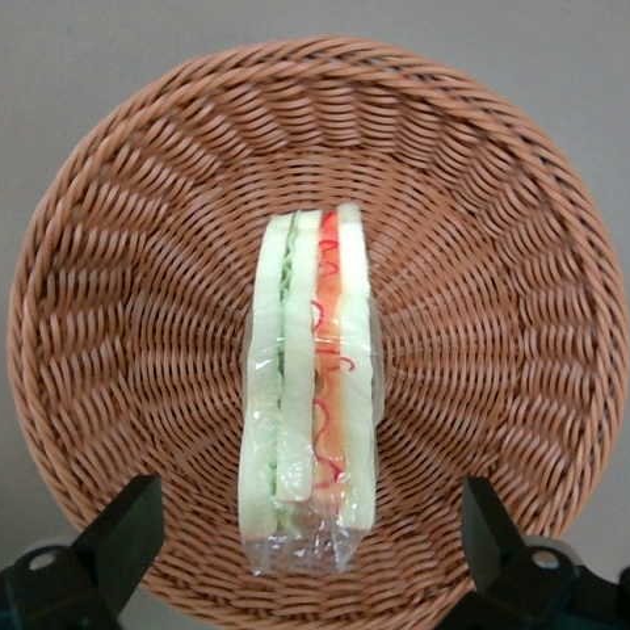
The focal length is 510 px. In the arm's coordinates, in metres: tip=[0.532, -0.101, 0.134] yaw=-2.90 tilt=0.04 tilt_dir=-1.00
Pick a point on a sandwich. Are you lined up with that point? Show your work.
Sandwich: at (310, 393)
Where the gripper would land: (319, 465)
Offset right in the image ≈ -0.004 m
Offset up in the image ≈ 0.022 m
Image right, in the arm's axes = (cos(yaw), sin(yaw)) = (cos(-2.90), sin(-2.90)) = (-0.971, -0.239)
Image up, in the arm's axes = (-sin(yaw), cos(yaw)) = (0.239, -0.971)
Move = offset right · image right + offset up · image up = -0.004 · (-0.971, -0.239) + 0.022 · (0.239, -0.971) = (0.009, -0.020) m
Target = tip + move = (0.532, -0.101) + (0.009, -0.020) = (0.541, -0.121) m
Length of the move = √(0.009² + (-0.020)²) = 0.022 m
Lined up (within 0.02 m)? 0.022 ≥ 0.02, so no
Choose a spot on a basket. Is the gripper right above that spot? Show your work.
Basket: at (88, 236)
Where the gripper would land: (319, 465)
Offset right in the image ≈ -0.115 m
Offset up in the image ≈ 0.083 m
Image right, in the arm's axes = (cos(yaw), sin(yaw)) = (cos(-2.90), sin(-2.90)) = (-0.971, -0.239)
Image up, in the arm's axes = (-sin(yaw), cos(yaw)) = (0.239, -0.971)
Move = offset right · image right + offset up · image up = -0.115 · (-0.971, -0.239) + 0.083 · (0.239, -0.971) = (0.132, -0.053) m
Target = tip + move = (0.532, -0.101) + (0.132, -0.053) = (0.664, -0.154) m
Length of the move = √(0.132² + (-0.053)²) = 0.142 m
Lined up (within 0.02 m)? 0.142 ≥ 0.02, so no
